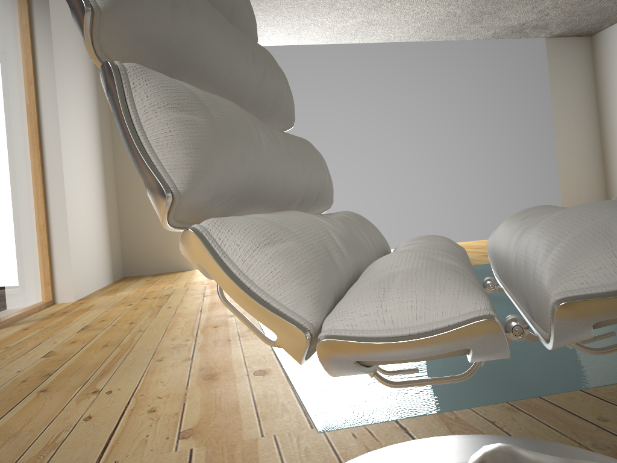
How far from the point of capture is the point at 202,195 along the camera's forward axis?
0.43 meters

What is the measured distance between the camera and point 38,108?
365 cm

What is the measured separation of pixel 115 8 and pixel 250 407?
925 mm

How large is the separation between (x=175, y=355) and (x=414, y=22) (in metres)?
5.02

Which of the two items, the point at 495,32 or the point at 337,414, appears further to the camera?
the point at 495,32

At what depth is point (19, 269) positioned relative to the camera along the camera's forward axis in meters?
3.10

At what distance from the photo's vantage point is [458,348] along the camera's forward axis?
0.35m

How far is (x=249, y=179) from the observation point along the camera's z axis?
503mm

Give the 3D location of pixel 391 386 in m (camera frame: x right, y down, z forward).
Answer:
(0.07, 0.15, 0.45)

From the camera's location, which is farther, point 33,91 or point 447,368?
point 33,91

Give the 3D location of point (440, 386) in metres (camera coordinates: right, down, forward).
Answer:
(0.29, 0.37, 1.17)

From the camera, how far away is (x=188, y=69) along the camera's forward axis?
565 mm

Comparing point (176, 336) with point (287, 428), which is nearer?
point (287, 428)

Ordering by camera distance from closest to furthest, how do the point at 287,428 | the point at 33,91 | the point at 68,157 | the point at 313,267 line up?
1. the point at 313,267
2. the point at 287,428
3. the point at 33,91
4. the point at 68,157

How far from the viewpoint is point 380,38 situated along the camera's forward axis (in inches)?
244

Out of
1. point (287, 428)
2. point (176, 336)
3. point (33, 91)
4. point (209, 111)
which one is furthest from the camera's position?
point (33, 91)

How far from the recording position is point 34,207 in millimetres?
3464

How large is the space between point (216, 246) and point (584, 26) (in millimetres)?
7286

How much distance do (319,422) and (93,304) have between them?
2767 millimetres

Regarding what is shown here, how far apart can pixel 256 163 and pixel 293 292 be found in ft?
0.55

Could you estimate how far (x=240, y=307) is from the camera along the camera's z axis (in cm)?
265

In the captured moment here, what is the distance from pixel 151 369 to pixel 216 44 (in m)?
1.22

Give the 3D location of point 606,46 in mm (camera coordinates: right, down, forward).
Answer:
(3688, -2087, 6610)
